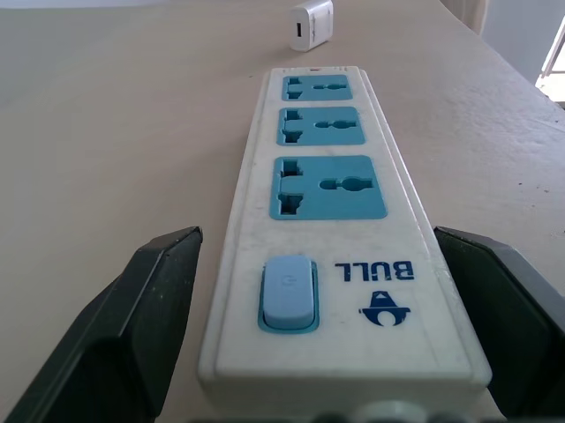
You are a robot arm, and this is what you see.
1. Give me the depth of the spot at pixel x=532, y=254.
Approximately 11.9 centimeters
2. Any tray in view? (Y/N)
N
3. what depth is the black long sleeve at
I don't see any black long sleeve in this image.
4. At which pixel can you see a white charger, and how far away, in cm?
x=311, y=23, 27.3 centimeters
